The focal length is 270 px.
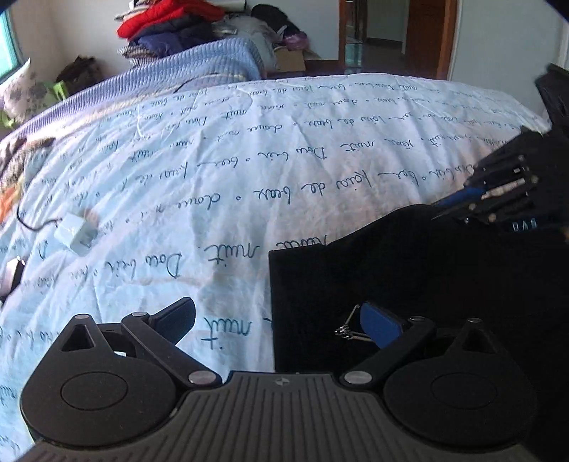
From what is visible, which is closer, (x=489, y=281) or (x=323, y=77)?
(x=489, y=281)

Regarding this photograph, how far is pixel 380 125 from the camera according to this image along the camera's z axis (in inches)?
13.00

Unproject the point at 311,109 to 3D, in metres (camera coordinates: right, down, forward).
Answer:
(0.046, -0.194, 0.366)

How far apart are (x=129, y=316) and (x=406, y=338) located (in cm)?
10.3

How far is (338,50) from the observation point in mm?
1939

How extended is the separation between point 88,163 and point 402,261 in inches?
17.95

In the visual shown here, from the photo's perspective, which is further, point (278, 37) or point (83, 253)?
point (278, 37)

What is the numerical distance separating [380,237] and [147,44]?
5.678 ft

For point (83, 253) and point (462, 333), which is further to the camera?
point (83, 253)

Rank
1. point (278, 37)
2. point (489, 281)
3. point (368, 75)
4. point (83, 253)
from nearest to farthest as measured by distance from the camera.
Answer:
1. point (489, 281)
2. point (83, 253)
3. point (368, 75)
4. point (278, 37)

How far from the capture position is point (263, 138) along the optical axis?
12.60 inches

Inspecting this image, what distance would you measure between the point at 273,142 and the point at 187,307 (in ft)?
0.796

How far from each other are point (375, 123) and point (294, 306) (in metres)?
0.291

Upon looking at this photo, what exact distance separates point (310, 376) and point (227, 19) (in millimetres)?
2092

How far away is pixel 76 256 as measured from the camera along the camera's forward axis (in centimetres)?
22.0

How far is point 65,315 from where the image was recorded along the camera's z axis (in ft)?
0.585

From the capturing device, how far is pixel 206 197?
257 mm

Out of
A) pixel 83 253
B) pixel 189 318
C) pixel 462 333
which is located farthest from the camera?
pixel 83 253

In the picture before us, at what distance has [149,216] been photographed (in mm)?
245

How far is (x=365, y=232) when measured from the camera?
0.212 metres

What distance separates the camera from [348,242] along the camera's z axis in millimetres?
209

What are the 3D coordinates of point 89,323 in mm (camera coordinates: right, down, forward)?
(-72, 33, 77)

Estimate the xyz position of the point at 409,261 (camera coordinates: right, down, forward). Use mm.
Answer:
(104, 19, 194)
